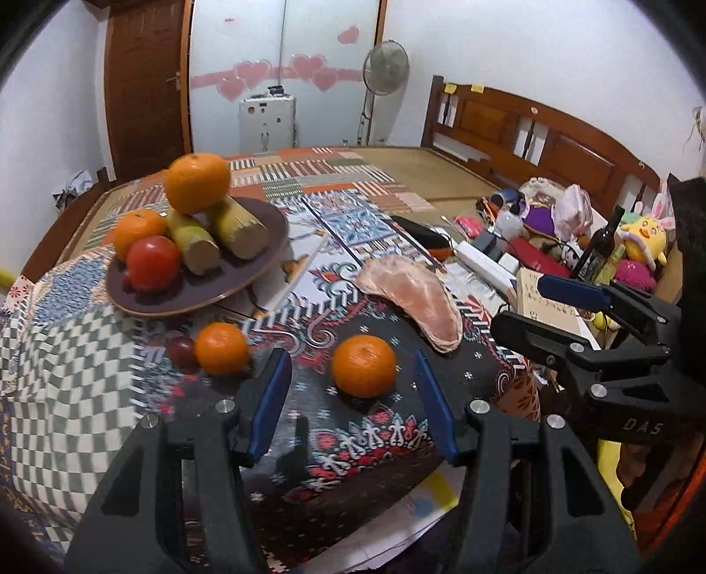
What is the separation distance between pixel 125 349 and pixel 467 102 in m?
1.679

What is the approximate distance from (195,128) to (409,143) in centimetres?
161.8

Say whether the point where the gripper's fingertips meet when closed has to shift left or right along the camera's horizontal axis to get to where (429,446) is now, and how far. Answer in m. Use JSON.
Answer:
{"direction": "right", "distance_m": 0.046}

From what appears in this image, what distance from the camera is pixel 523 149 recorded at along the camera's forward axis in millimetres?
999

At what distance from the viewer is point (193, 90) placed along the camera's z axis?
4.340 feet

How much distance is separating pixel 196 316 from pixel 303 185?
778 millimetres

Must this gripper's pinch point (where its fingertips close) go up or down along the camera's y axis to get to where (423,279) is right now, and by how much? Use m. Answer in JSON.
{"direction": "up", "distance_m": 0.039}

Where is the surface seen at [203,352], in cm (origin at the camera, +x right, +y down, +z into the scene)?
(-8.7, 3.9, 13.6)

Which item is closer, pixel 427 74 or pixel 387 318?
pixel 387 318

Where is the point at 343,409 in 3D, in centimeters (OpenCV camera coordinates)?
(-0.6, 7.2, 14.6)

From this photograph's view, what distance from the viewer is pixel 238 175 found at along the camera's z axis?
0.926 metres

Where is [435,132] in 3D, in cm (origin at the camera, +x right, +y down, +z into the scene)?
(52.0, -96.9, 147.4)

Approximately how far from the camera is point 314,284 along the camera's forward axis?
9.05 inches

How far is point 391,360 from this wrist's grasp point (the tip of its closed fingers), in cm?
2.7

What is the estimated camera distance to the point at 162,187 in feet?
2.777

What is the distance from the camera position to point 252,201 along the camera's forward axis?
29.0 centimetres

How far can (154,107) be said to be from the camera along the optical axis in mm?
1556

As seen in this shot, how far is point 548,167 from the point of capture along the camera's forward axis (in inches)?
35.48

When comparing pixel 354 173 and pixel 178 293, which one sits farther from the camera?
pixel 354 173

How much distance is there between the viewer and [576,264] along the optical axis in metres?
0.577

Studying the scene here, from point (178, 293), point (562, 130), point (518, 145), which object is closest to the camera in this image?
point (178, 293)

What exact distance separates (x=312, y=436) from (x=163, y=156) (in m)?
2.854

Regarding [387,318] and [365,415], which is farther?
[387,318]

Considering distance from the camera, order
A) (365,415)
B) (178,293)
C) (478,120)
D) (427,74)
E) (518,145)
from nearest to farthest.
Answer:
(365,415), (178,293), (518,145), (478,120), (427,74)

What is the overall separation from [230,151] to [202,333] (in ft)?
7.008

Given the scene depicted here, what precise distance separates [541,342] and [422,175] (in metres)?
1.146

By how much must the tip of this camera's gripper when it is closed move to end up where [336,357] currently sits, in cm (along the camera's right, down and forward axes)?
(-0.9, 0.6, 1.9)
